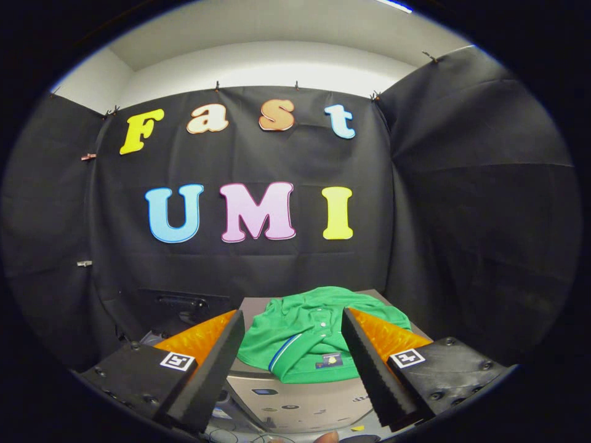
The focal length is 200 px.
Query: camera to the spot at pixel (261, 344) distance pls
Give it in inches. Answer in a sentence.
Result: I'd say 12 in.
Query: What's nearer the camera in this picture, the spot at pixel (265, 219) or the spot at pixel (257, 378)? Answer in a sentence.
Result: The spot at pixel (257, 378) is closer to the camera.
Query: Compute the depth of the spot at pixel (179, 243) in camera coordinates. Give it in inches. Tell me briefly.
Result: About 36 in.
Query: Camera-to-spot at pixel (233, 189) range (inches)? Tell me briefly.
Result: About 38 in from the camera.
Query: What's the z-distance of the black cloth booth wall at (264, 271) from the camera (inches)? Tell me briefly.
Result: About 38 in.
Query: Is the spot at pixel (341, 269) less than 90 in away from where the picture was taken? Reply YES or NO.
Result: YES
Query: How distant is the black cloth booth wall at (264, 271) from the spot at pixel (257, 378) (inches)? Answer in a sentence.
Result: My estimate is 30 in.
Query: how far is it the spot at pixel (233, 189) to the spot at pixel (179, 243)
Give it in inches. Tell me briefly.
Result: Around 17 in.
